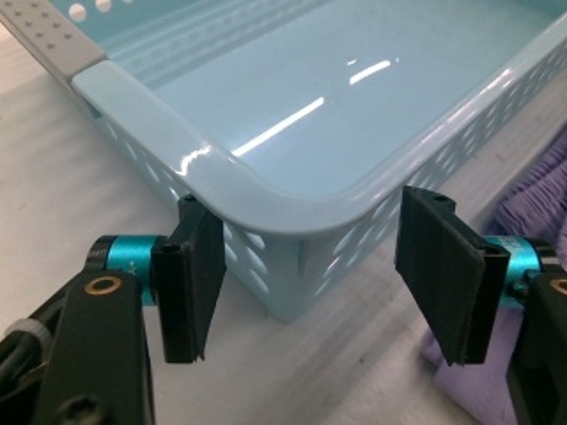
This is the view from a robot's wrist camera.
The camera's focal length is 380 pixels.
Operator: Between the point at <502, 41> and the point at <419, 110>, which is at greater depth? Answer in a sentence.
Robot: The point at <502, 41> lies farther out.
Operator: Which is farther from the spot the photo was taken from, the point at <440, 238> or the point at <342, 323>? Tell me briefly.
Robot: Looks like the point at <342, 323>.
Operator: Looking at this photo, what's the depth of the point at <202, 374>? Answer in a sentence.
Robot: The camera is 12.7 cm from the point at <202, 374>.
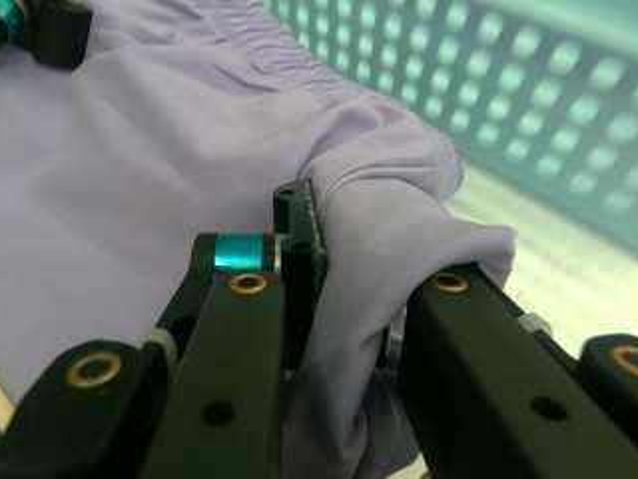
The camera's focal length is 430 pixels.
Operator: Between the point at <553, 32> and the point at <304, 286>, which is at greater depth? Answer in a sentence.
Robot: The point at <553, 32> lies farther out.
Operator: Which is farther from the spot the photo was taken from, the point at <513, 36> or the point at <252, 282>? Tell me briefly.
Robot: Looks like the point at <513, 36>.
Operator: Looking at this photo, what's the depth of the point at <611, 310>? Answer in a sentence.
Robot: The camera is 18.5 cm from the point at <611, 310>.
